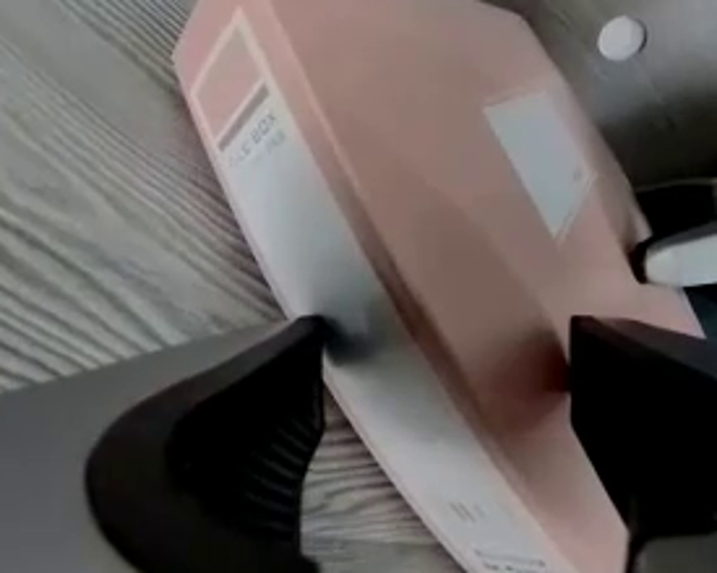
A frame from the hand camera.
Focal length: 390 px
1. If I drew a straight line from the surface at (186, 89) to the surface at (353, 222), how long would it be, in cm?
around 8.0 cm
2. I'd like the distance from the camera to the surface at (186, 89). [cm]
around 11.9 cm
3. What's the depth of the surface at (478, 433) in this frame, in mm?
around 93 mm
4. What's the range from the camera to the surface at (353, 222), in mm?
around 92 mm
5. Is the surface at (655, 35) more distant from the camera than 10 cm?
yes
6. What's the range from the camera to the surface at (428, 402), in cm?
around 9.9 cm
